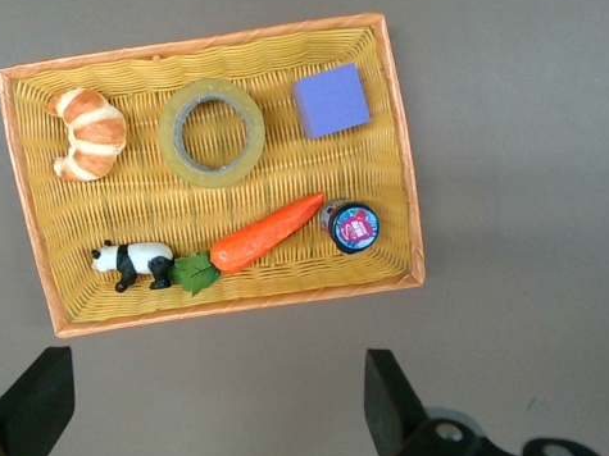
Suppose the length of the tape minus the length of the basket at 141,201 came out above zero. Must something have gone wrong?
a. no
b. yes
b
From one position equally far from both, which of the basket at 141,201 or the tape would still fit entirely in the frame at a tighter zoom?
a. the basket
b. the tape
b
